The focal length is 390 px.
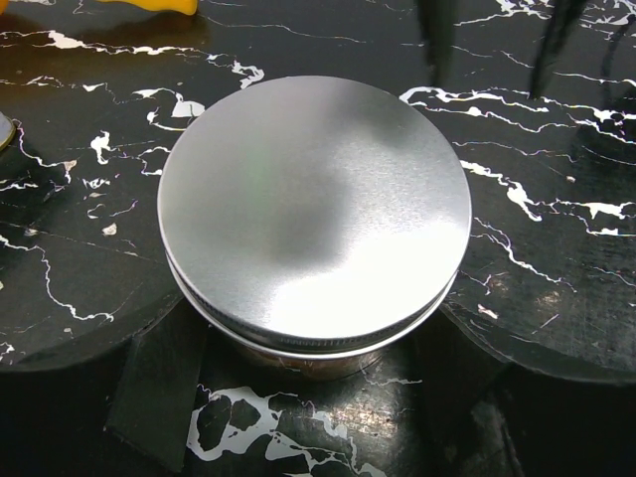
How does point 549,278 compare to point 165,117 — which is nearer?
point 549,278

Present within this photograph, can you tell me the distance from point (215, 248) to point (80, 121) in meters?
0.171

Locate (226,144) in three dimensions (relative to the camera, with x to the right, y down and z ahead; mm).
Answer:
(-25, -26, 105)

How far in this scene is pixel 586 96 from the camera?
0.215 metres

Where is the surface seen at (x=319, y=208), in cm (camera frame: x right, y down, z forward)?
(0.0, -0.8, 9.7)

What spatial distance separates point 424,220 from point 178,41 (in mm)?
222

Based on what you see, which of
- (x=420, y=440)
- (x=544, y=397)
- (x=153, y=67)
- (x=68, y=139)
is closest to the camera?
(x=544, y=397)

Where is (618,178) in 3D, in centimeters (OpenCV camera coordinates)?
(14.6, -3.1, 18.7)

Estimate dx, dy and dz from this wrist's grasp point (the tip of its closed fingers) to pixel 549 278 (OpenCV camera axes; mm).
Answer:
(98, -4, 12)

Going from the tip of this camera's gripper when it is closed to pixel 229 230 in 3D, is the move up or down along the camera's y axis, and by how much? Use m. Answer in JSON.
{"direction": "up", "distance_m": 0.022}

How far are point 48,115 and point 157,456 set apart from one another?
200 mm

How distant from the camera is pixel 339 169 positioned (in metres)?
0.102

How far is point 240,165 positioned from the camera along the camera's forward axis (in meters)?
0.102

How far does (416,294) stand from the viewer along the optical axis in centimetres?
8.8

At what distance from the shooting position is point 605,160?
19.3cm

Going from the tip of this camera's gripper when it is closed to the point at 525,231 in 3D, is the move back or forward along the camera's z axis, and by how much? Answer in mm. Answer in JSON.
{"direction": "forward", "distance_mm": 23}

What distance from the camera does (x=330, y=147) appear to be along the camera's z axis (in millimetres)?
106

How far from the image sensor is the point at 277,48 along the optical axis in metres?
0.238

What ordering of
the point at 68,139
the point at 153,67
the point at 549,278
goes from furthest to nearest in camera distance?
the point at 153,67 > the point at 68,139 > the point at 549,278

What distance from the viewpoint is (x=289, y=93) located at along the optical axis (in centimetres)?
11.5

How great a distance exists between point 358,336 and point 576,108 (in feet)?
0.677

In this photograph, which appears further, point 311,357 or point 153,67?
point 153,67

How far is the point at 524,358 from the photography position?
8.3 cm

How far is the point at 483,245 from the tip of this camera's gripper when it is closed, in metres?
0.078

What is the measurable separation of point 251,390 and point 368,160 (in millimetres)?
92

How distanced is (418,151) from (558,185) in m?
0.118
